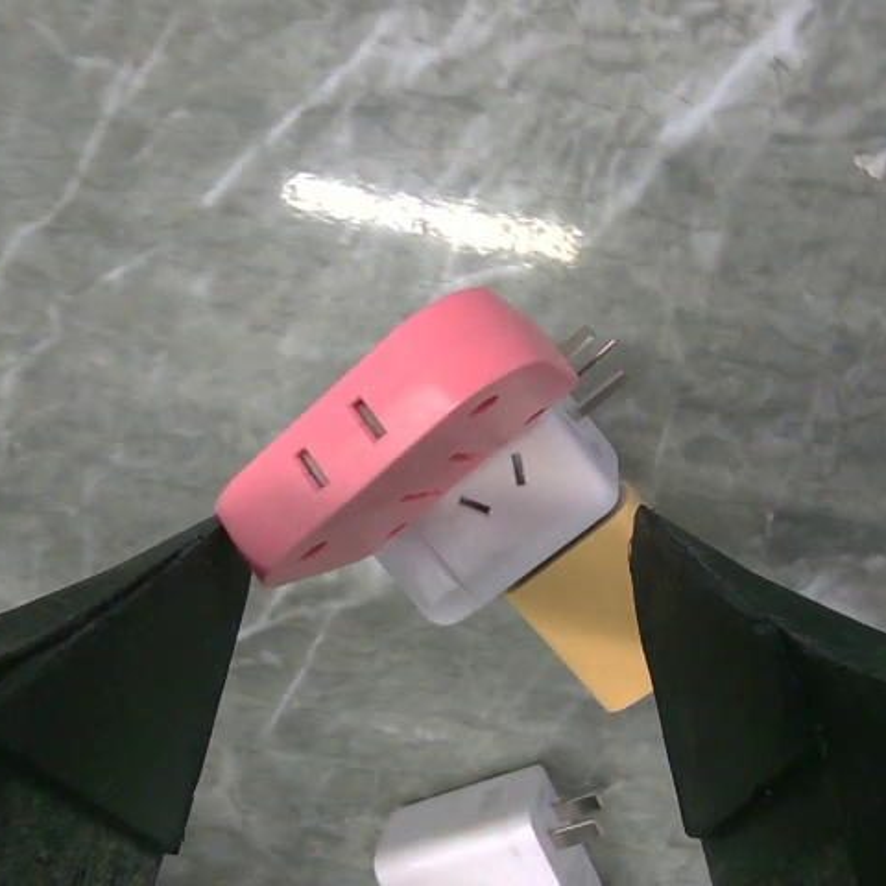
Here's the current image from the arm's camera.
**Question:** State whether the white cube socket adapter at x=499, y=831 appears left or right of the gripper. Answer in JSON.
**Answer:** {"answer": "right"}

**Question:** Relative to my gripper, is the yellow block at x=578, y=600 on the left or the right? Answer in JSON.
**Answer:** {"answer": "right"}

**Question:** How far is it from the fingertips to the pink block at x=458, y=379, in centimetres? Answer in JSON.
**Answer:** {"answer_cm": 4}

